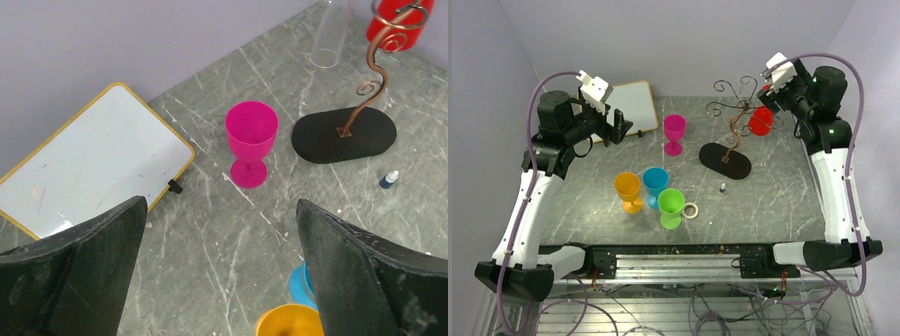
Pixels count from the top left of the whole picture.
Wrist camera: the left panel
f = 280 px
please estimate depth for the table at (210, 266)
19.0 inches
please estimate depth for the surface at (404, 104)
24.6 inches
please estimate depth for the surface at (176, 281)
18.7 inches
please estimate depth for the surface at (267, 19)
29.2 inches
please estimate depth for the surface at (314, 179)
21.7 inches
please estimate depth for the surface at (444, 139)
22.6 inches
